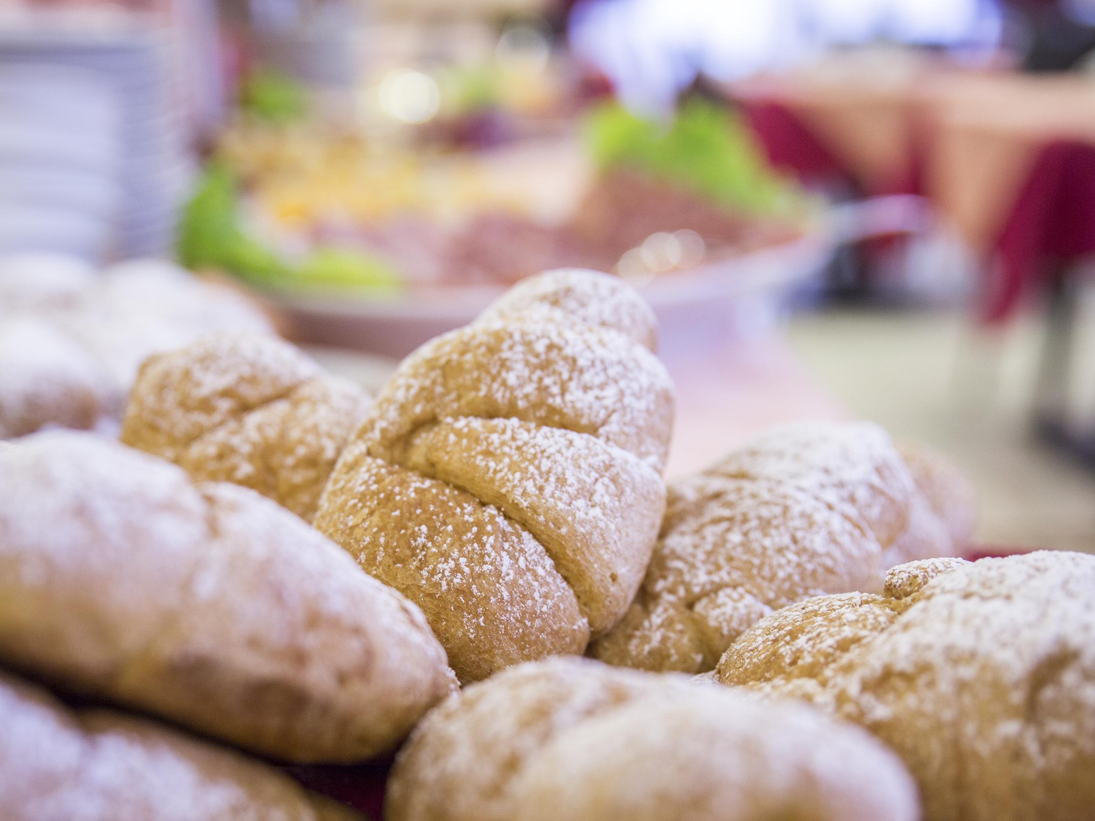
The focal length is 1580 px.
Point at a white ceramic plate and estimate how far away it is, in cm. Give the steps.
Location: (470, 302)
Edges: (293, 324), (823, 267)
Size in the image = √((823 - 293)² + (324 - 267)²) = 533 px
Physical size ≈ 32.6 cm
Depth = focal length × physical size / size in the image = 1580 × 32.6 / 533 = 96.6 cm
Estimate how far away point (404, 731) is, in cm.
50.4
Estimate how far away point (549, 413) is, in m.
0.58
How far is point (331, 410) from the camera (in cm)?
62.3
